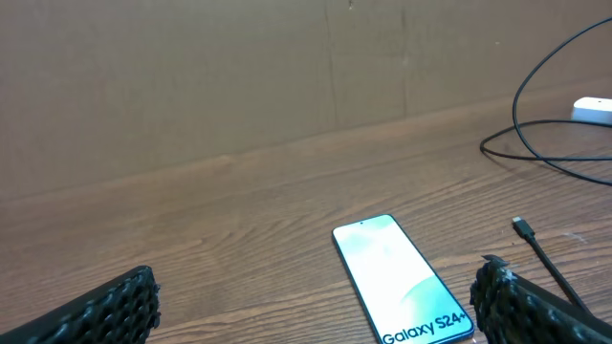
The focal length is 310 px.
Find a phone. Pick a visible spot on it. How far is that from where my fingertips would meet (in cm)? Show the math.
Where the fingertips would meet: pixel (303, 282), depth ≈ 9.5 cm
Phone: pixel (415, 311), depth ≈ 25.3 cm
Forward = object depth − fingertip depth = 25.3 − 9.5 = 15.8 cm
Right of the fingertips ≈ 9.0 cm
Down from the fingertips ≈ 8.0 cm
Straight-line distance = √(forward² + right² + down²) = √(15.8² + 9.0² + 8.0²) = 19.9 cm
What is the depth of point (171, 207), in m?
0.466
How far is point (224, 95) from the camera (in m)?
0.572
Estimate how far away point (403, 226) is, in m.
0.355
